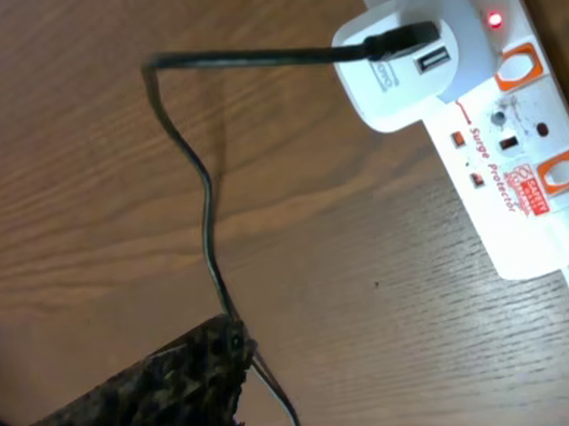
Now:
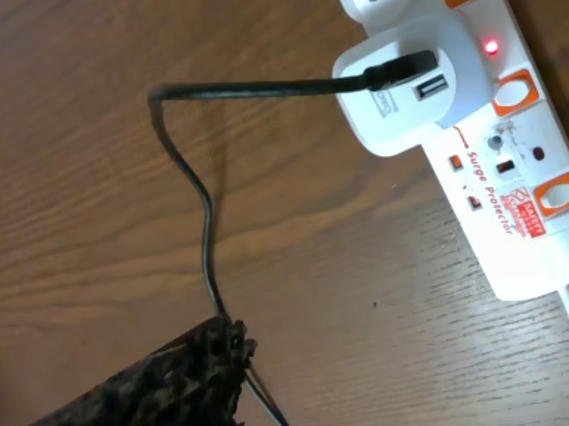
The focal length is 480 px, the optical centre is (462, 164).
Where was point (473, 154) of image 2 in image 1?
[476, 130]
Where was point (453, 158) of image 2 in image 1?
[455, 134]
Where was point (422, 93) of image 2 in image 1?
[423, 66]
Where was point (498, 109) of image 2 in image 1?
[502, 84]
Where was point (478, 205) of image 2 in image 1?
[481, 183]
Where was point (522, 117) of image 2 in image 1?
[526, 92]
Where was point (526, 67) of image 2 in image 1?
[531, 40]
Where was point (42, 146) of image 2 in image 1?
[39, 125]
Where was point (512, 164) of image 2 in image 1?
[515, 140]
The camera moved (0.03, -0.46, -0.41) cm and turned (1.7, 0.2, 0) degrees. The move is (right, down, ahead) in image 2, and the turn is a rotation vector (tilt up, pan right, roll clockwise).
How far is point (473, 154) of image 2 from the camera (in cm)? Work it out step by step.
In image 1: (476, 130)
Lens distortion: small
With the camera's turn undone = (476, 130) rotated by (-1.7, -0.2, 0) degrees = (474, 144)
Shift in y = 144 − 154 = -10 px
Pixels from centre = 144 − 164 = -20 px
Depth = (focal length × move down − pixels from centre × move ahead) / shift = (480 × (-0.46) − (-20) × (-0.41)) / (-10) = (-220.8 − 8.2) / (-10) = -229 / (-10) = 22.9 cm
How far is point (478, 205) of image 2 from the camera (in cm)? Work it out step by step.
In image 1: (481, 183)
Lens distortion: small
With the camera's turn undone = (481, 183) rotated by (-1.7, -0.2, 0) degrees = (479, 197)
Shift in y = 197 − 205 = -8 px, too small to triangulate
Estimated depth ≈ 24.3 cm
